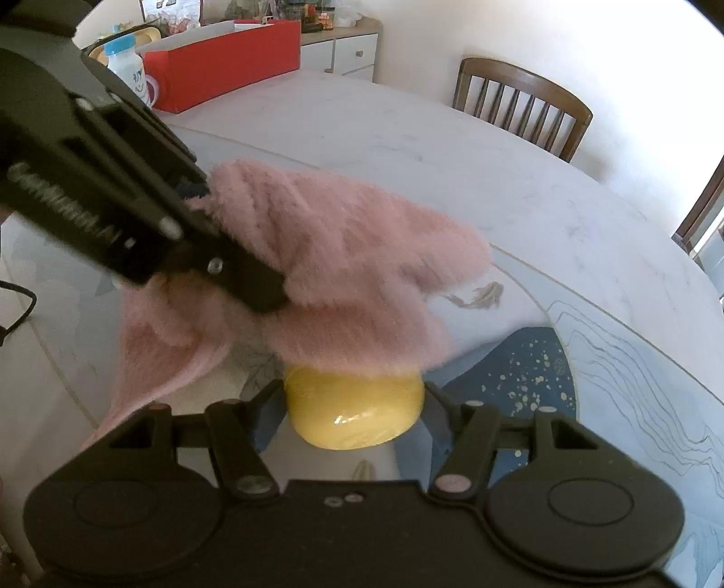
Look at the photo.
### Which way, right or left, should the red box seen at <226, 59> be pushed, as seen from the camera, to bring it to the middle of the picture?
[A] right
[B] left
[A]

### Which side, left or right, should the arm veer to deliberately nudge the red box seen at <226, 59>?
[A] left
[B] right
[A]

